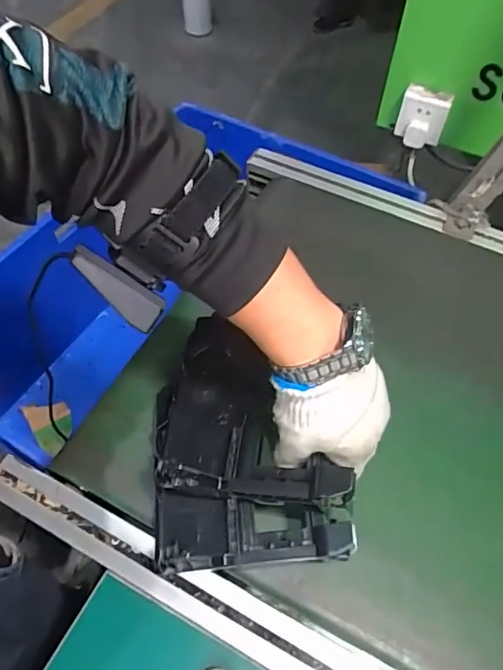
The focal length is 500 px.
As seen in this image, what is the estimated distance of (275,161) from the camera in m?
0.771

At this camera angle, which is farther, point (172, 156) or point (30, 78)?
point (172, 156)

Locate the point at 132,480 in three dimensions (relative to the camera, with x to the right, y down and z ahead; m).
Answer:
(-0.117, 0.143, 0.489)

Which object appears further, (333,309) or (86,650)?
(86,650)

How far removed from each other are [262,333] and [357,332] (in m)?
0.066

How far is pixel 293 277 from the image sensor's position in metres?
0.335

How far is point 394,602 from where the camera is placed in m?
0.442

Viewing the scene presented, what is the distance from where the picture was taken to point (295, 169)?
30.05 inches

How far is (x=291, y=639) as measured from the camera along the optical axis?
0.420 m

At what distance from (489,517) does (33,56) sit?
0.527 meters

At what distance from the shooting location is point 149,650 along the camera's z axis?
1.478ft

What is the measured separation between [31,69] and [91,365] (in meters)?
1.071

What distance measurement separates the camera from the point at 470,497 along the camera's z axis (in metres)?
0.507

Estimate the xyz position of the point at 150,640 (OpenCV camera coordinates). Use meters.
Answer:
(-0.092, 0.278, 0.454)

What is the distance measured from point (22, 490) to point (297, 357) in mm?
324

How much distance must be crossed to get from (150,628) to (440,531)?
0.289m

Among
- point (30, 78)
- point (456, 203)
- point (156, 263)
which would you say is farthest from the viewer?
point (456, 203)

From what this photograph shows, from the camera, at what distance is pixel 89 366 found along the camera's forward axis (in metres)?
1.232

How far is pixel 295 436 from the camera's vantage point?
38.1 centimetres

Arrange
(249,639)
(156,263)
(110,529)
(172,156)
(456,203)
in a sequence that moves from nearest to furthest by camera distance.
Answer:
(172,156) < (156,263) < (249,639) < (110,529) < (456,203)

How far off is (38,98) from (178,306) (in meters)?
0.395

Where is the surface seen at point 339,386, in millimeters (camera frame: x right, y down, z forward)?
(61, 36, 349)

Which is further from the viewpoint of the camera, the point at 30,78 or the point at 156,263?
the point at 156,263
